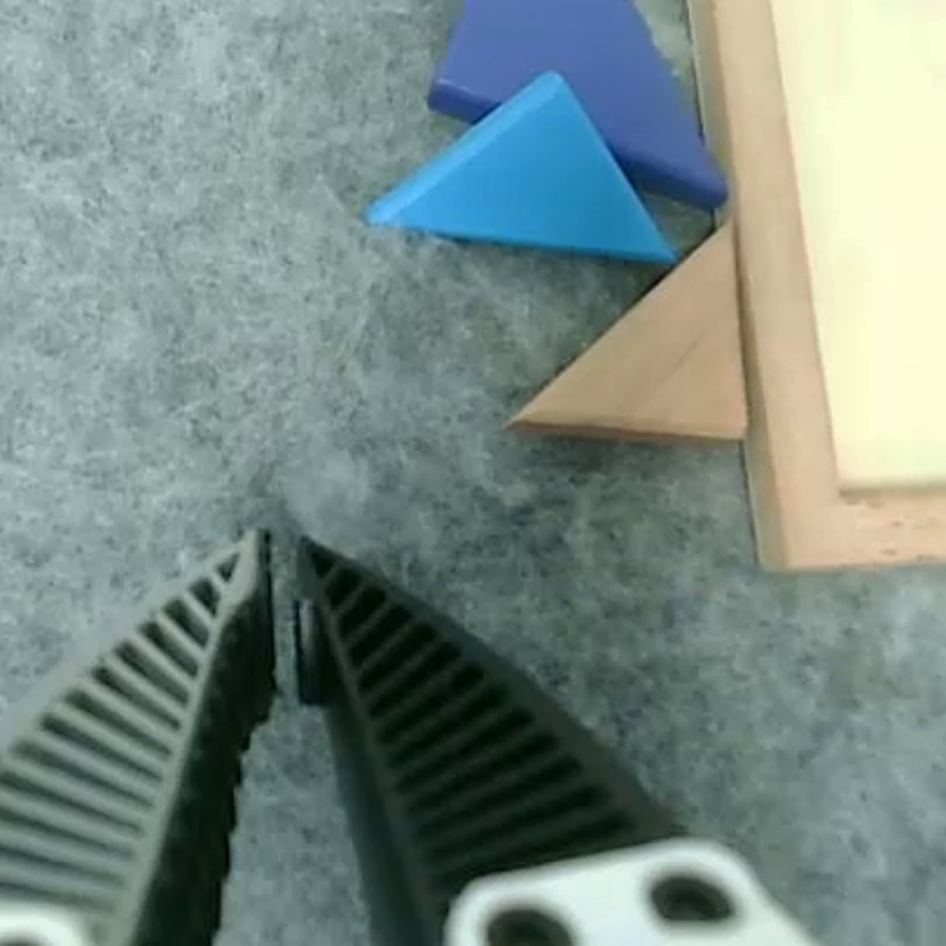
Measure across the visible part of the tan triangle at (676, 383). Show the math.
Actual size ≈ 2.3 cm
Edge pixels: (619, 321), (728, 439)
Apparent size = √((728 − 619)² + (439 − 321)²) = 161 px
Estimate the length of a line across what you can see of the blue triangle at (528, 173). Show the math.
Actual size ≈ 2.3 cm
Edge pixels: (520, 243), (540, 78)
Apparent size = √((540 − 520)² + (243 − 78)²) = 166 px
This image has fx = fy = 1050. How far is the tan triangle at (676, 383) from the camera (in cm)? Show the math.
Distance from the camera = focal length × actual size / apparent size = 1050 × 2.3 / 161 = 15.0 cm
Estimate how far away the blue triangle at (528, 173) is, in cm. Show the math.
Distance from the camera = focal length × actual size / apparent size = 1050 × 2.3 / 166 = 14.5 cm
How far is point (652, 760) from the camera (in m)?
0.146
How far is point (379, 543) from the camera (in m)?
0.148
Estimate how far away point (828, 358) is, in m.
0.156
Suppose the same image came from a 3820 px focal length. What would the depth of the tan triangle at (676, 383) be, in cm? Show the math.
Distance from the camera = focal length × actual size / apparent size = 3820 × 2.3 / 161 = 54.6 cm
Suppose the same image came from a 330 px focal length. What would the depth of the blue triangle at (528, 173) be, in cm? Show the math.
Distance from the camera = focal length × actual size / apparent size = 330 × 2.3 / 166 = 4.6 cm
